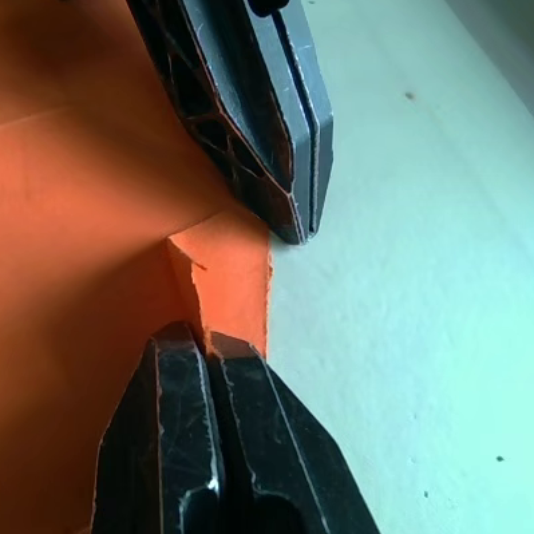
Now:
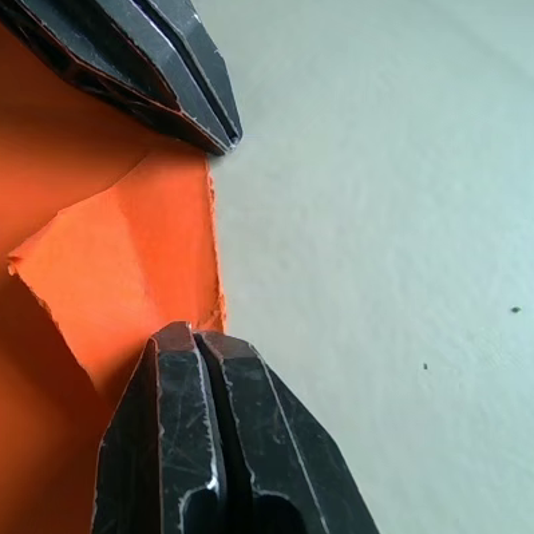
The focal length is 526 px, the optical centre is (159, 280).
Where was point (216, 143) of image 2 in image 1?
[297, 232]
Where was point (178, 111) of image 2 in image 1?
[287, 193]
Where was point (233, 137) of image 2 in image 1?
[311, 231]
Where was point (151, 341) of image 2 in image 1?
on the gripper
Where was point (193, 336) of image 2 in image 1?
on the gripper
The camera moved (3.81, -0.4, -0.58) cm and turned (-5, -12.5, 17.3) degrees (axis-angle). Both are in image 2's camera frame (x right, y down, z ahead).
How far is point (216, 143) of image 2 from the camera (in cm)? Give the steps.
Match in image 1: (297, 232)
Lens distortion: small
Without the rotation = (297, 232) rotated by (5, 12.5, -17.3) degrees = (400, 118)
Disparity in x = 400 - 216 = 184 px
Pixels from centre = 400 - 159 = 241 px
Depth = (focal length * move right - pixels from centre * move ahead) / disparity = (526 * 3.81 - 241 * (-0.58)) / 184 = (2004.06 - (-139.78)) / 184 = 2143.84 / 184 = 11.7 cm
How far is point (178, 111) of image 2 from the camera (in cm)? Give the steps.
Match in image 1: (287, 193)
Lens distortion: small
Without the rotation = (287, 193) rotated by (5, 12.5, -17.3) degrees = (377, 81)
Disparity in x = 377 - 178 = 199 px
Pixels from centre = 377 - 159 = 218 px
Depth = (focal length * move right - pixels from centre * move ahead) / disparity = (526 * 3.81 - 218 * (-0.58)) / 199 = (2004.06 - (-126.44)) / 199 = 2130.5 / 199 = 10.7 cm
